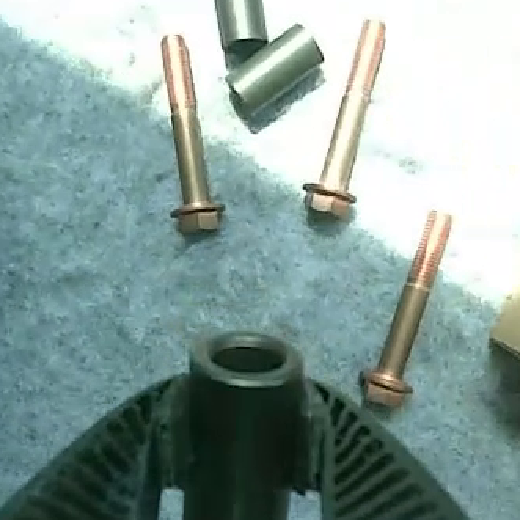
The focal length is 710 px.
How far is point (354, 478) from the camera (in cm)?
10.0
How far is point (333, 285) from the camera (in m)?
0.27
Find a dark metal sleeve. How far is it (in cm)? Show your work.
Pixel: (239, 494)
Endpoints: (190, 448), (297, 450)
Span in pixels = √((297 - 190)² + (450 - 448)²) = 107 px
Real span ≈ 1.8 cm
Distance = focal length × real span / span in pixels = 710 × 1.8 / 107 = 11.9 cm
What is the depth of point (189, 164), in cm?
25.9
